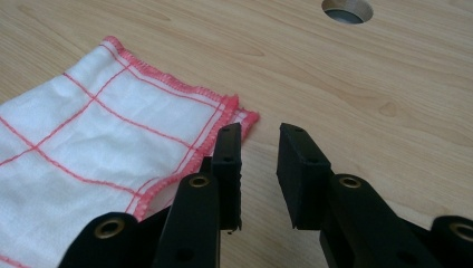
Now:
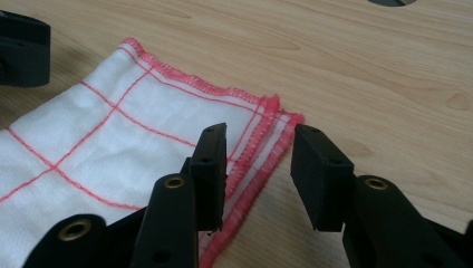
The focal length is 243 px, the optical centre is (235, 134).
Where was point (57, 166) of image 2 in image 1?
[38, 147]
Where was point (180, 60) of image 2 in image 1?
[156, 59]
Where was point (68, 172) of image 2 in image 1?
[48, 152]
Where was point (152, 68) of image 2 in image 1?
[130, 65]
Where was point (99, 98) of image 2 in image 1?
[80, 89]
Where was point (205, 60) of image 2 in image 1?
[179, 61]
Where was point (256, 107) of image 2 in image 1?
[218, 104]
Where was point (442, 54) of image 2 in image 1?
[382, 68]
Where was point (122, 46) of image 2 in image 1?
[103, 43]
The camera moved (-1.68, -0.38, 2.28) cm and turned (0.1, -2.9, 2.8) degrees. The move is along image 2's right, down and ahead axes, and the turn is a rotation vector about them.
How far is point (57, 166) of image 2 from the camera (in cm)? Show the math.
In image 1: (38, 147)
Lens distortion: small
Without the rotation = (38, 147) rotated by (-0.1, 2.9, -2.8) degrees = (58, 156)
Shift in y = 156 - 166 = -10 px
Pixels from centre = 156 - 134 = 22 px
Depth = (focal length * move down - pixels from centre * move ahead) / shift = (243 * (-0.38) - 22 * 2.28) / (-10) = (-92.34 - 50.16) / (-10) = -142.5 / (-10) = 14.2 cm
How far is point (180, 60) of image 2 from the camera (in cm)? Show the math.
In image 1: (156, 59)
Lens distortion: small
Without the rotation = (156, 59) rotated by (-0.1, 2.9, -2.8) degrees = (166, 64)
Shift in x = 166 - 180 = -14 px
Pixels from centre = 166 - 235 = -69 px
Depth = (focal length * move right - pixels from centre * move ahead) / shift = (243 * (-1.68) - (-69) * 2.28) / (-14) = (-408.24 - (-157.32)) / (-14) = -250.92 / (-14) = 17.9 cm
